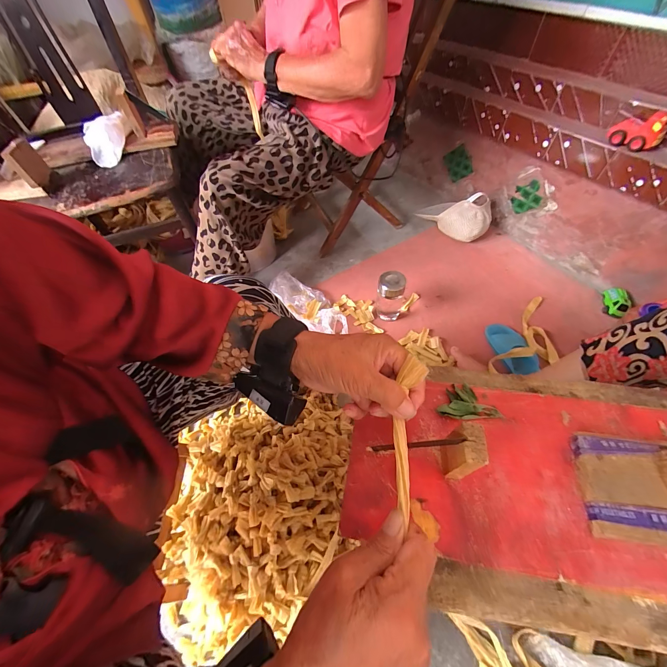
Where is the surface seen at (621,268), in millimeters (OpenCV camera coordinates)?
(859, -194, 893)

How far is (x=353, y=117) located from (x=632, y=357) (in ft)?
2.46

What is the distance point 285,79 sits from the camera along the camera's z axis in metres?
0.59

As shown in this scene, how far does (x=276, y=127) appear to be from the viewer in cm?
71.5

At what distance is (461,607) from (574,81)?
3.789ft

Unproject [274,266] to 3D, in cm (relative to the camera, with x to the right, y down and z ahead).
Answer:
(-21.7, -24.5, 109.5)

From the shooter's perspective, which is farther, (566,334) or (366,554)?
(566,334)

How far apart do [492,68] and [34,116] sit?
1.78 m

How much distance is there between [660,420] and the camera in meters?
0.31

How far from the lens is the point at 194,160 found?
2.970 ft

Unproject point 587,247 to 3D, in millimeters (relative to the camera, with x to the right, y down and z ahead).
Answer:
(795, -270, 936)

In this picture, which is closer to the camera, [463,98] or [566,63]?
[566,63]

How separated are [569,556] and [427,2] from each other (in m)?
1.20

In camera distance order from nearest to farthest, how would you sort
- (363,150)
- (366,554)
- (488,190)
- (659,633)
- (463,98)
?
(366,554) < (659,633) < (363,150) < (463,98) < (488,190)

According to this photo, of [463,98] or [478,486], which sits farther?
[463,98]

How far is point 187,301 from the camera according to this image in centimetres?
27.8

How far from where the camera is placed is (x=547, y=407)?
32.7 centimetres

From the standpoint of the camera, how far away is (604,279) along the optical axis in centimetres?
94.4

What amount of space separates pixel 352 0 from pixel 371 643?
2.757 feet

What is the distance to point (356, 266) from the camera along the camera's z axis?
105.3 cm

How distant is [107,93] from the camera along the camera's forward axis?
116.1 cm

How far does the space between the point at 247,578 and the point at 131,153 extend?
934 mm

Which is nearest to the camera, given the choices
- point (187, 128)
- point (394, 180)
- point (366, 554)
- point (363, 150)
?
point (366, 554)
